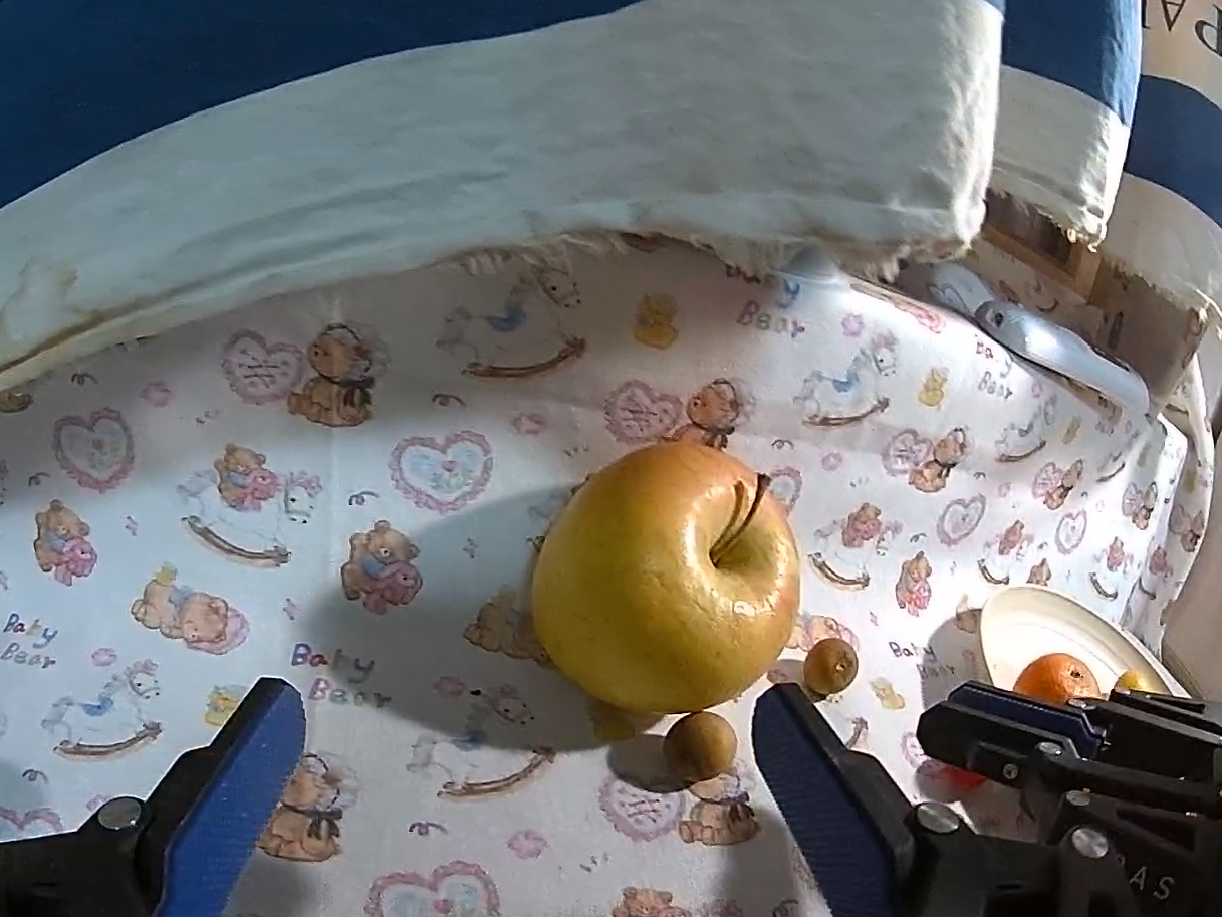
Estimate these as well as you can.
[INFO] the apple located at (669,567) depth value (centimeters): 16.8
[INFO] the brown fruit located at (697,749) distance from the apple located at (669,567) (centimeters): 6.1
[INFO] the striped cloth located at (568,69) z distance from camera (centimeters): 9.0
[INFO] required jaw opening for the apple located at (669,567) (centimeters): 8.8
